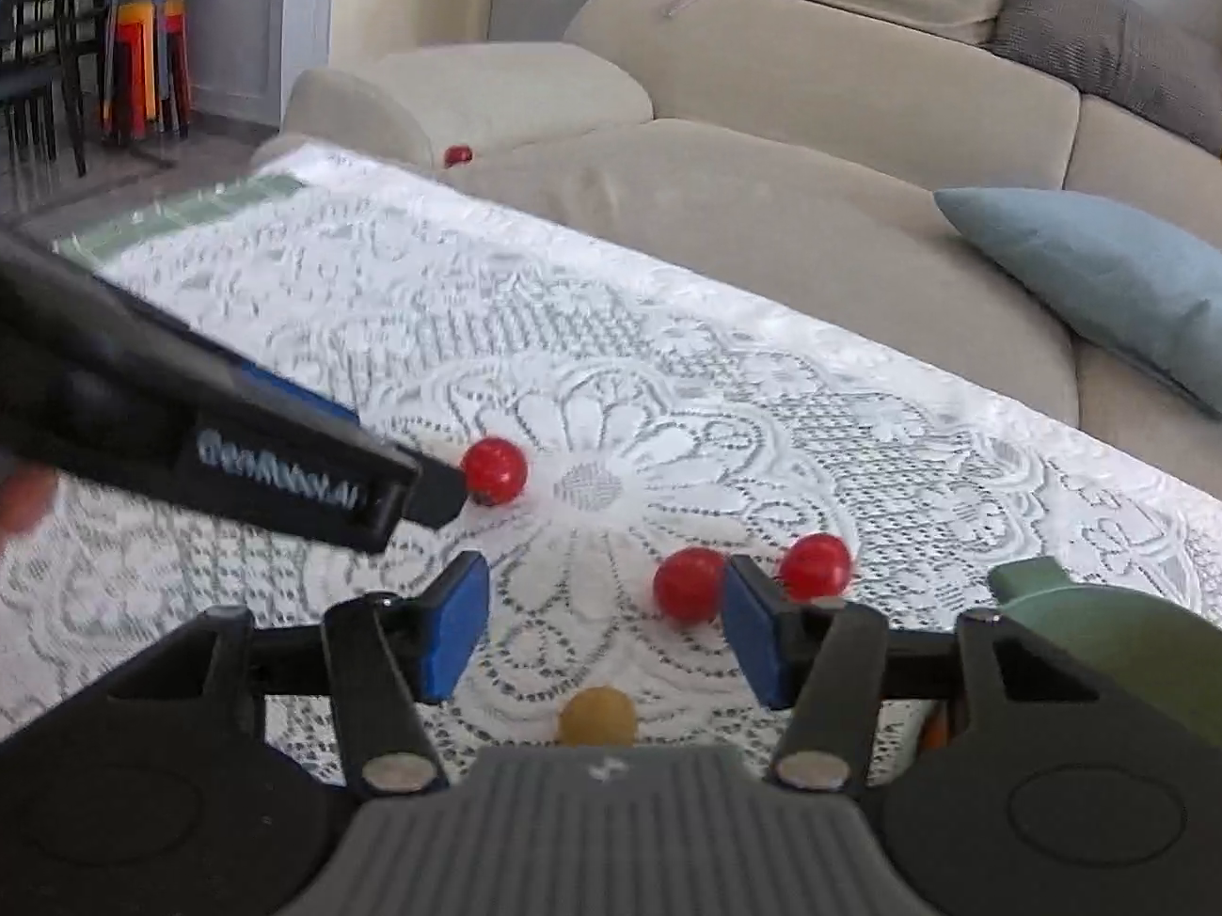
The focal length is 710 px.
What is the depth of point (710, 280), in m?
0.57
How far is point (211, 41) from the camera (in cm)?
209.0
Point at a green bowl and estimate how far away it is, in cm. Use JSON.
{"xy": [1148, 645], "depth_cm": 18.4}
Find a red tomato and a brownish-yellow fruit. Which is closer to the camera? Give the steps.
Red tomato: at (689, 581), depth ≈ 26.2 cm
Brownish-yellow fruit: at (599, 717), depth ≈ 20.7 cm
Comparison: 20.7 < 26.2
Closer: brownish-yellow fruit
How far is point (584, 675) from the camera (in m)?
0.24
